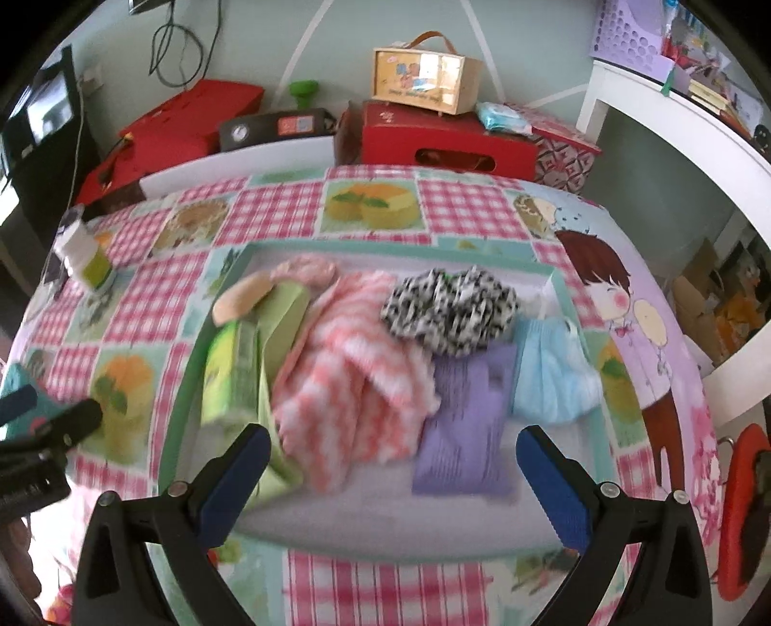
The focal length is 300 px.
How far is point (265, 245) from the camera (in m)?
0.243
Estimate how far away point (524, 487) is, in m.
0.165
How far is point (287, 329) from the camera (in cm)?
16.6
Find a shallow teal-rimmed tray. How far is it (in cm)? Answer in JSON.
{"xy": [369, 515], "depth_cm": 15.6}
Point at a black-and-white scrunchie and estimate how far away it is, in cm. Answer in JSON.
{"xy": [448, 308], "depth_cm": 17.6}
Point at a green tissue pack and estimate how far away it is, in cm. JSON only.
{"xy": [232, 371], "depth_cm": 15.7}
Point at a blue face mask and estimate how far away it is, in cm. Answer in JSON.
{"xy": [554, 371], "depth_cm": 18.2}
